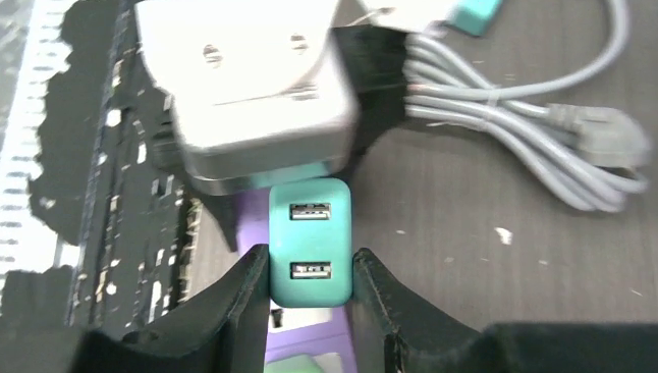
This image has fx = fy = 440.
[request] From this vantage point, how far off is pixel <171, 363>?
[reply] 0.054 meters.
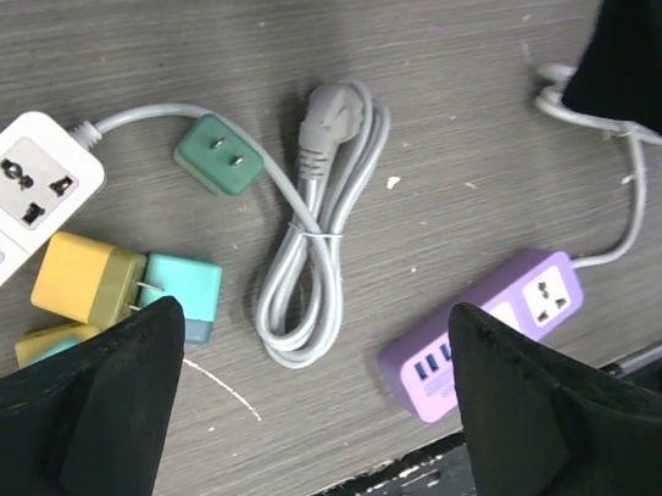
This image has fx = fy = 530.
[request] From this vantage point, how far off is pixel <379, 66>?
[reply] 0.353 meters.
